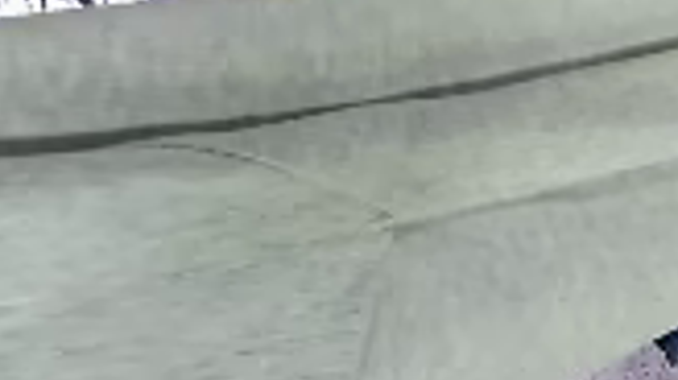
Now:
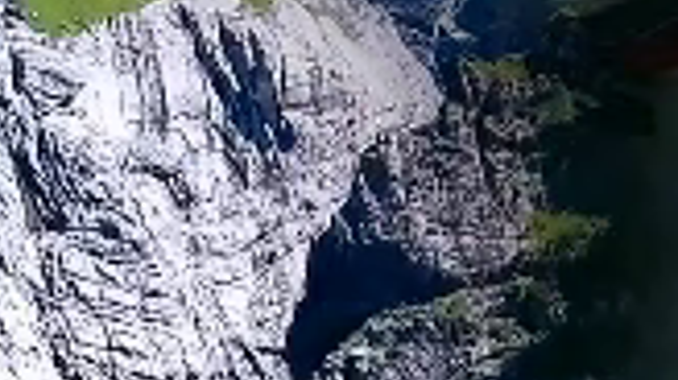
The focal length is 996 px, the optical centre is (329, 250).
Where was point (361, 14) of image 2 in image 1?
out of view
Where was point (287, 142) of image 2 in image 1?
out of view
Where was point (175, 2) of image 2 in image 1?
out of view
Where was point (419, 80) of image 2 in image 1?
out of view
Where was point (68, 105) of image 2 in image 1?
out of view
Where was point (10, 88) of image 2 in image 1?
out of view
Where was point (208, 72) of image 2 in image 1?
out of view
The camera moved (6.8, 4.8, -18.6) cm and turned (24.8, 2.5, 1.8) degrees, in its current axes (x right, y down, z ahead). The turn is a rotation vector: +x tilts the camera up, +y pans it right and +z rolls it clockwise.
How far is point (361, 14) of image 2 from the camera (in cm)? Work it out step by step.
In image 1: out of view, so can't triangulate
Depth ≈ 63.7 cm
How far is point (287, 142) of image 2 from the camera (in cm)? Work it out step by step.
In image 1: out of view, so can't triangulate
Depth ≈ 58.0 cm
